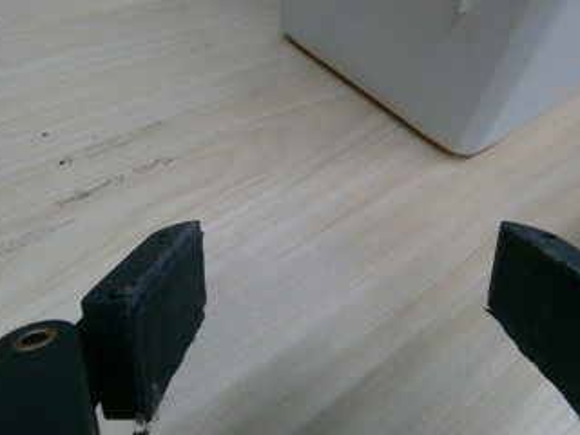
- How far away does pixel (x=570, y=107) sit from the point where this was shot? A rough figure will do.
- About 23 centimeters from the camera.
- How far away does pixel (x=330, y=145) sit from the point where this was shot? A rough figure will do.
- About 20 centimeters from the camera.
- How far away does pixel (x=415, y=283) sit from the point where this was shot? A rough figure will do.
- About 16 centimeters from the camera.
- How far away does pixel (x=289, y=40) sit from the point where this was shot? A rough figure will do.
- About 26 centimeters from the camera.
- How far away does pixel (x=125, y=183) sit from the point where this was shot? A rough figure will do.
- About 18 centimeters from the camera.
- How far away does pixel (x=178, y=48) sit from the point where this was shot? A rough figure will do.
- About 25 centimeters from the camera.
